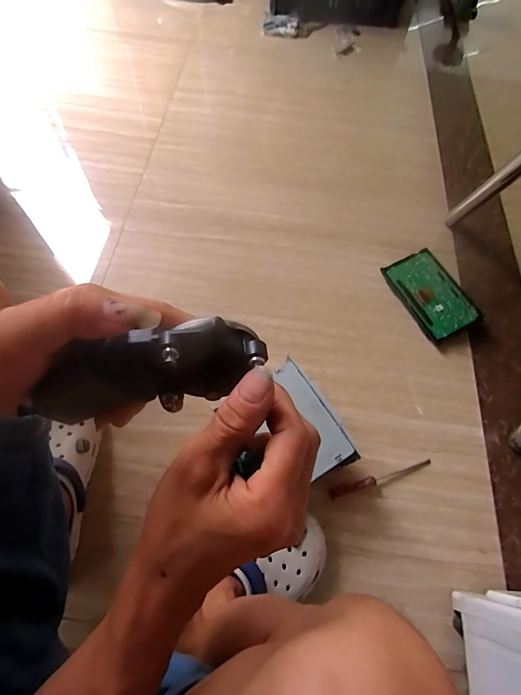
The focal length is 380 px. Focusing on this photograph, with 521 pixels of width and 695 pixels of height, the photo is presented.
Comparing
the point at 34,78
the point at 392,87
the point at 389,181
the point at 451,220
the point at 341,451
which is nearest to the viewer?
the point at 341,451

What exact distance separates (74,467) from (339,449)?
40.8 centimetres

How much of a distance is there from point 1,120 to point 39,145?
12.4 centimetres

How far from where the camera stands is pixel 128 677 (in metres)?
0.207

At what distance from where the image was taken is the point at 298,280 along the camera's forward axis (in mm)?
841

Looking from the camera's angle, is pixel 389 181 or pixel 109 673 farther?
pixel 389 181

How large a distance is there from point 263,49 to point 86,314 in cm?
145.1

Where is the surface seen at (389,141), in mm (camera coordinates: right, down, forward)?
(367, -588, 1071)

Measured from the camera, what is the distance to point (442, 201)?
3.151 ft

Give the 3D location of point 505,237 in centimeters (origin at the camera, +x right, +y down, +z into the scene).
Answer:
(58.3, -26.1, 89.3)

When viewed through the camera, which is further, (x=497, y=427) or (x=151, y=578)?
(x=497, y=427)

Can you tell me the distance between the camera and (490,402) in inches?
27.61

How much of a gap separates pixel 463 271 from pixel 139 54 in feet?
3.980

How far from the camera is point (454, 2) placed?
136.5 centimetres

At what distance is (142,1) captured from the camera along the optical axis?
4.559 feet

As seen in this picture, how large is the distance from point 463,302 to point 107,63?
1286 mm

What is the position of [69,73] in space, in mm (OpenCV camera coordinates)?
(-642, -918, 1259)

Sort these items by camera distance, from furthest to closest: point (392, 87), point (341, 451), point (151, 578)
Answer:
point (392, 87) → point (341, 451) → point (151, 578)

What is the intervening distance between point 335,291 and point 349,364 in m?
0.182

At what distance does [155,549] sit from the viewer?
19.6 cm

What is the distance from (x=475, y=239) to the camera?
88.8 centimetres

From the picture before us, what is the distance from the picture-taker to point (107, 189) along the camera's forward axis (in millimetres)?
946

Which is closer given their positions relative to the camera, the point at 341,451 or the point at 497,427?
the point at 341,451
